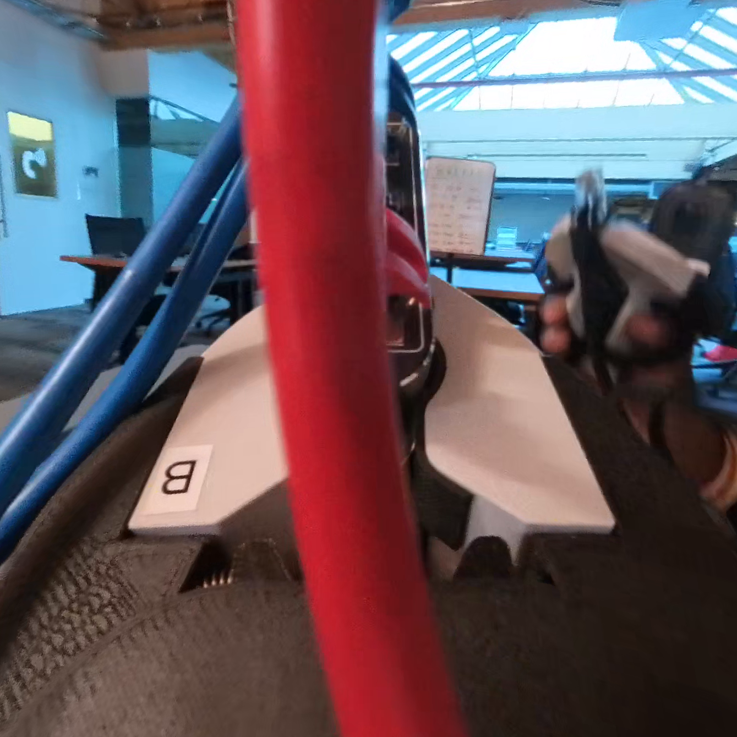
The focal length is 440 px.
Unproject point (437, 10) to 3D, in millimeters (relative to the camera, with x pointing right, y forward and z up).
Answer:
(622, 3512, 3176)

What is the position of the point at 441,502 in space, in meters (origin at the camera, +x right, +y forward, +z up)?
(0.012, 0.074, -0.021)

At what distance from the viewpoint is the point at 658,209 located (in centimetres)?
27.2

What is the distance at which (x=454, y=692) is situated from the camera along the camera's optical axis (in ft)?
0.159

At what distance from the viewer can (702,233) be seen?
10.06 inches

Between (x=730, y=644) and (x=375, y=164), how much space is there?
66 millimetres

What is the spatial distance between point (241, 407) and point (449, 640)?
50 millimetres

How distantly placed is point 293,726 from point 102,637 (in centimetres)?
2.5

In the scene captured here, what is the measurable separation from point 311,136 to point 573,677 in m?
0.058

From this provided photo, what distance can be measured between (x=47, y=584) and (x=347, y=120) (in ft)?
0.219

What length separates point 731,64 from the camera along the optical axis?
4.404 metres

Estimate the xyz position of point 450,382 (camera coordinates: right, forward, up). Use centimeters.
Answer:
(1.6, 8.8, -0.2)

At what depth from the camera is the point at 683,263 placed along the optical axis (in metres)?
0.183

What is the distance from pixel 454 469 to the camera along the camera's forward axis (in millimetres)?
73

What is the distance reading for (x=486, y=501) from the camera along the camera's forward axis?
0.224ft

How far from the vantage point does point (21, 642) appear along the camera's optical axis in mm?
56

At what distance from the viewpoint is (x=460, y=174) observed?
1.448 metres
